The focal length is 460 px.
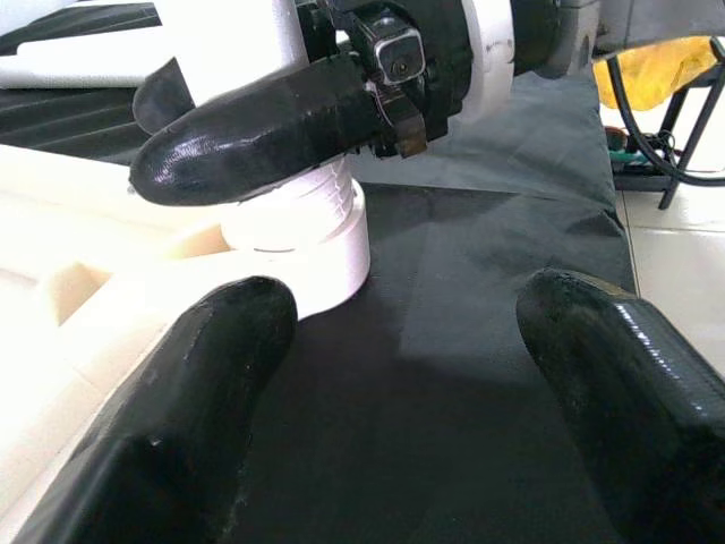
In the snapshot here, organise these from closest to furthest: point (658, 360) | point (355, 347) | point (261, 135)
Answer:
point (658, 360) < point (261, 135) < point (355, 347)

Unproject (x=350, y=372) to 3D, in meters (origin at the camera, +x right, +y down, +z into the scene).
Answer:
(-0.007, 0.040, 0.183)

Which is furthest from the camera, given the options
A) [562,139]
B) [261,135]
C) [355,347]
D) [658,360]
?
[562,139]

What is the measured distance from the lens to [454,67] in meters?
0.134

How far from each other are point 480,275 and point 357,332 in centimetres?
6.1

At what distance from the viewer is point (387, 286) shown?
21.3cm

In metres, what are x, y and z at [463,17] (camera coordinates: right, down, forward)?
(0.027, -0.071, 0.127)

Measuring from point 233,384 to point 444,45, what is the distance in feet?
0.356

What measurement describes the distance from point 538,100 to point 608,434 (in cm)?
29.9

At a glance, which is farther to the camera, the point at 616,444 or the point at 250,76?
the point at 250,76

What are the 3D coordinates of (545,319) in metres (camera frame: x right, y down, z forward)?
(0.034, 0.009, 0.090)

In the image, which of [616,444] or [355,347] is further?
[355,347]

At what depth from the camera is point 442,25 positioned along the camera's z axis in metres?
0.127

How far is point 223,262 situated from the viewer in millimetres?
186

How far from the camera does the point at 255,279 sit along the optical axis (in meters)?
0.096

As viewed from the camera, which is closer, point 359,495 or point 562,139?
point 359,495

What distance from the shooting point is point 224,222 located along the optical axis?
19.3 centimetres

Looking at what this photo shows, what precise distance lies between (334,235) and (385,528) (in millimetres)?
107

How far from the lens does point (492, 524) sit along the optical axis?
13.7cm

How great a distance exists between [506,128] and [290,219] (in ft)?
0.605

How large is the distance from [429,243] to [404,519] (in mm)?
127

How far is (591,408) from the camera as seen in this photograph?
7.3 cm

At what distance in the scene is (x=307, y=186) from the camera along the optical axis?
0.548ft
